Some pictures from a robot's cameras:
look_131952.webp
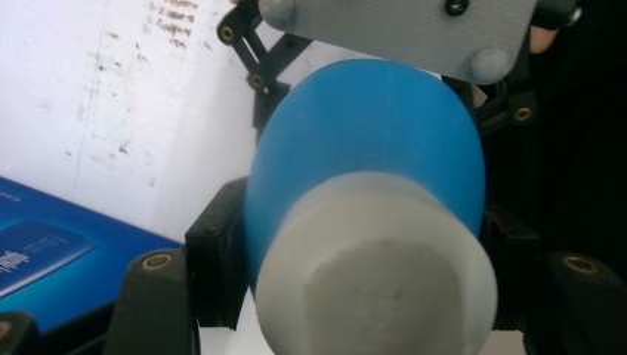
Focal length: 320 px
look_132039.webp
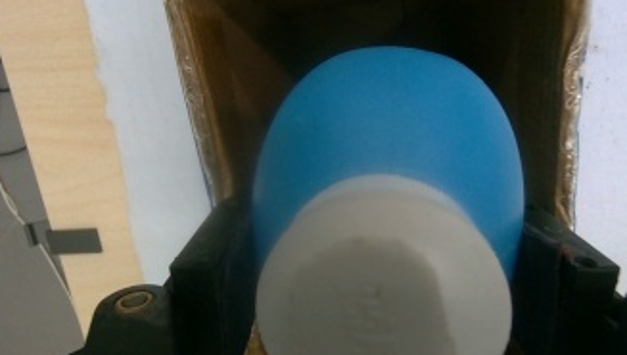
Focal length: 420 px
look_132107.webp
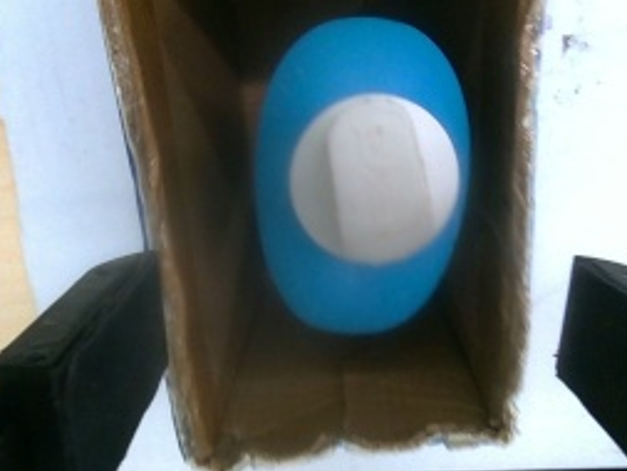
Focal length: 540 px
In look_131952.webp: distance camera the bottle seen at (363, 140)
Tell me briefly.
7 cm.
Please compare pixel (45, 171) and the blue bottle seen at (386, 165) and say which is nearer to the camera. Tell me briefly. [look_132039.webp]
The blue bottle seen at (386, 165) is nearer.
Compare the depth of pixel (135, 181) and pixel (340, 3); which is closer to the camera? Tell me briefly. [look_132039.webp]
Pixel (340, 3), it seems.
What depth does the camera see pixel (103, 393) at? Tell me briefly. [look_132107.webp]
Maybe 8 cm.
